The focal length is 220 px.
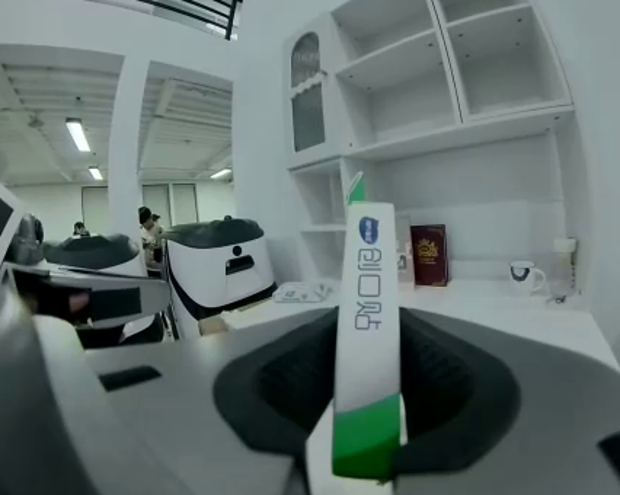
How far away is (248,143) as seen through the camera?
159.5 cm

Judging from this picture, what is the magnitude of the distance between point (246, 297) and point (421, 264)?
901 millimetres

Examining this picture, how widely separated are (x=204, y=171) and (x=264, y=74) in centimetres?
437.0

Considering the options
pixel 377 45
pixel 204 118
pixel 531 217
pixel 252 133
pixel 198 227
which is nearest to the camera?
pixel 531 217

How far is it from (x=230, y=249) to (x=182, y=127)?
2.959m

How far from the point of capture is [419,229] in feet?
2.288

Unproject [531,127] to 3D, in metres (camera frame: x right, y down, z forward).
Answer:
(0.573, -0.301, 0.323)

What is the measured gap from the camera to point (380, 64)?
1.794 ft

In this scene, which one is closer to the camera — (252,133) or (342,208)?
(342,208)

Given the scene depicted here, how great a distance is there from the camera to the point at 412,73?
1.886 ft

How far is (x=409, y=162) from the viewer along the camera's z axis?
0.734 metres

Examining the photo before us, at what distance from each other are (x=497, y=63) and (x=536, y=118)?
349 mm

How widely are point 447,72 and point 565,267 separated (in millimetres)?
633

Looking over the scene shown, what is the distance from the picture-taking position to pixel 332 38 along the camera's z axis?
599mm

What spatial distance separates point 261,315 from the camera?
0.759 meters

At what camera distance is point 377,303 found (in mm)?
93

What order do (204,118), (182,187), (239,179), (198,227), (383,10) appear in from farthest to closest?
(182,187), (204,118), (239,179), (198,227), (383,10)

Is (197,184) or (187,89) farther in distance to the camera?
(197,184)

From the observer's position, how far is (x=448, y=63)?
0.358 m

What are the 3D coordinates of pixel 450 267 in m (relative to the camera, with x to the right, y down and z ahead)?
(0.505, 0.091, 0.700)

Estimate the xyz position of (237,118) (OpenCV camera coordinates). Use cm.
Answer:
(-65.9, -104.0, 167.4)

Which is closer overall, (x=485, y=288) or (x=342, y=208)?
(x=485, y=288)

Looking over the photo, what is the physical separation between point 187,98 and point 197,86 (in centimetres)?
27.0
